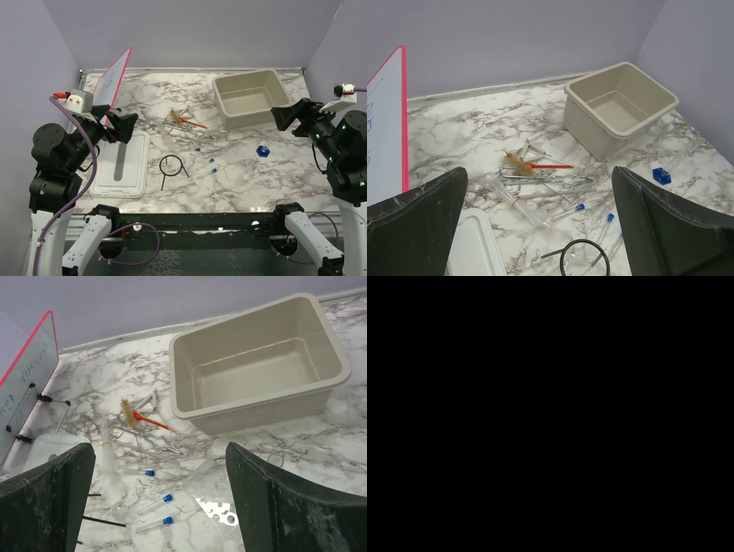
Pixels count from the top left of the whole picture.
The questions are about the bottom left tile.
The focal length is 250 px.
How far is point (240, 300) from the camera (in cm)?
68.5
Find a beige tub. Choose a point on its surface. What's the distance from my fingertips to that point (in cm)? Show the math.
Where the fingertips would meet: at (158, 447), depth ≈ 14.9 cm
Beige tub: at (262, 411), depth ≈ 45.6 cm
Forward = object depth − fingertip depth = 45.6 − 14.9 = 30.7 cm
Right of the fingertips ≈ 17.9 cm
Down from the fingertips ≈ -2.6 cm
Total distance = √(forward² + right² + down²) = √(30.7² + 17.9² + (-2.6)²) = 35.6 cm
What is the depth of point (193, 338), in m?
0.552
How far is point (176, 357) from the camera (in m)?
0.525
